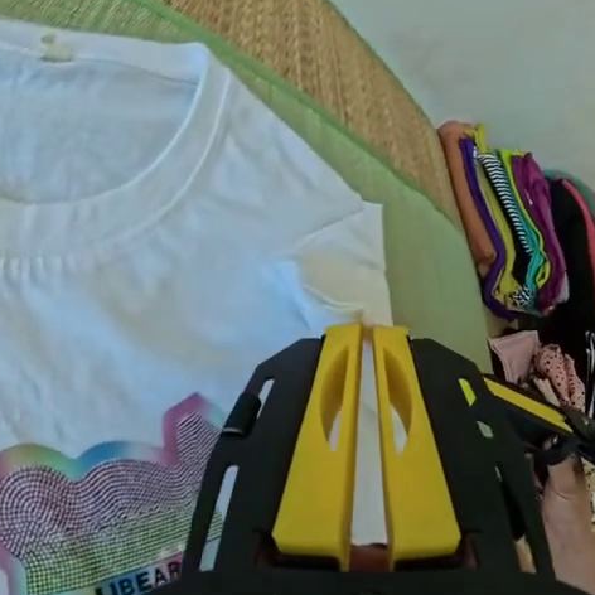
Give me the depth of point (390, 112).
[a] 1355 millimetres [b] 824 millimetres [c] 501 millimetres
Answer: [c] 501 millimetres
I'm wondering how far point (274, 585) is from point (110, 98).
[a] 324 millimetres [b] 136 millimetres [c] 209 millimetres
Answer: [c] 209 millimetres
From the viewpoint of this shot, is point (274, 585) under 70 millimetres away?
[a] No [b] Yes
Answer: [b] Yes
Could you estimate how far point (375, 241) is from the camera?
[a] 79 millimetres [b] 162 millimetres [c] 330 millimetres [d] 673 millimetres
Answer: [c] 330 millimetres
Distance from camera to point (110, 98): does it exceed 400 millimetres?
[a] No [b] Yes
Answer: [a] No
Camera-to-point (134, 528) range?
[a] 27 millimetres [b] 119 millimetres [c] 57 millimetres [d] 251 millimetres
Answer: [b] 119 millimetres
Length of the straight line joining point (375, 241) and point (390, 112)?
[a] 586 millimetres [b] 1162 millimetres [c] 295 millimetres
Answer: [c] 295 millimetres
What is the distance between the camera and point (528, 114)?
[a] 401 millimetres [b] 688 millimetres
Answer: [b] 688 millimetres
